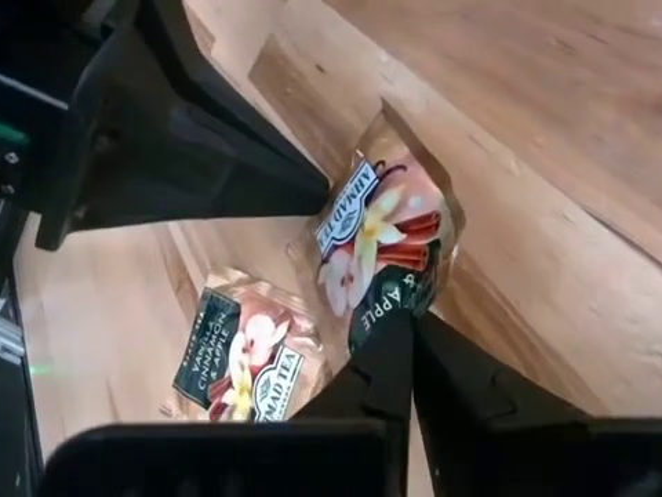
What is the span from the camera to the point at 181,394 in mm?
192

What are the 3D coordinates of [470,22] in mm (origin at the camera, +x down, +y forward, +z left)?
(-64, 123, -39)

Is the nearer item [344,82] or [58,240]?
[58,240]

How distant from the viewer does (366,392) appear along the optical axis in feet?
0.212

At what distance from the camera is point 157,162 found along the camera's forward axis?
0.127 meters

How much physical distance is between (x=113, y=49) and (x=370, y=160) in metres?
0.073

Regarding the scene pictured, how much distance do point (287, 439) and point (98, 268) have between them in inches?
11.84

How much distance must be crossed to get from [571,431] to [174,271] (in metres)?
0.216

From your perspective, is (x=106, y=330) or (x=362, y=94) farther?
(x=106, y=330)

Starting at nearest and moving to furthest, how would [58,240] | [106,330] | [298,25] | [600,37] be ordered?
1. [600,37]
2. [58,240]
3. [298,25]
4. [106,330]

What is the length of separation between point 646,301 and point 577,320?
0.014 m

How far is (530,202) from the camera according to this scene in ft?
0.346

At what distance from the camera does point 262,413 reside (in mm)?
158

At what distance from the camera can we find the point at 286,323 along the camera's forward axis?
162mm

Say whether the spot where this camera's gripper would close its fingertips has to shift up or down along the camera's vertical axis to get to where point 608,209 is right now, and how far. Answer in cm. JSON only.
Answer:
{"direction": "up", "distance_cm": 2.7}

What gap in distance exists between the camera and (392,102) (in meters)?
0.140

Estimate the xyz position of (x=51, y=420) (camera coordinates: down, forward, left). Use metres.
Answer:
(0.120, 0.332, 0.195)

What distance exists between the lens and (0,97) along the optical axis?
0.324ft

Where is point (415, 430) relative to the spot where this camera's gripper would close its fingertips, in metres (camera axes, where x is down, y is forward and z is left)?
(0.031, 0.013, -0.002)

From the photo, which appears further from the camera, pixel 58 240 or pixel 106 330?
pixel 106 330

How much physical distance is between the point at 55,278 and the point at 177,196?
0.275 m

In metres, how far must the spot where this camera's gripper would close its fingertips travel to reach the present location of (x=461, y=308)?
0.016

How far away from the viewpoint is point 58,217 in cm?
11.8

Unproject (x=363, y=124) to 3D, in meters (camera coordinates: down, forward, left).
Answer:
(-0.041, 0.148, -0.011)

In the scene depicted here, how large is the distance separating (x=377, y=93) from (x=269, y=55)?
6.8 centimetres

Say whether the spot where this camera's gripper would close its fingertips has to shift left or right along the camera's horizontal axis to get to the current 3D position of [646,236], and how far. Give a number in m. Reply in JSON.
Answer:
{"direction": "right", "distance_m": 0.045}

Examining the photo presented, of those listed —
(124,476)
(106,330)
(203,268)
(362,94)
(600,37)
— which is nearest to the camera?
(124,476)
